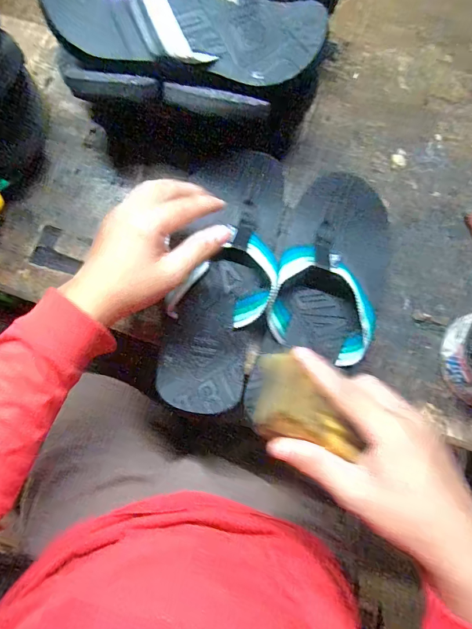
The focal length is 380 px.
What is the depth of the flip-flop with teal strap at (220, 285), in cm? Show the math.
Edges: (236, 153), (205, 416)
Real span ≈ 27.1 cm
Span in the image = sqrt((236 - 205)^2 + (416 - 153)^2) = 265 px
Distance from the camera = focal length * real span / span in the image = 380 * 27.1 / 265 = 38.9 cm
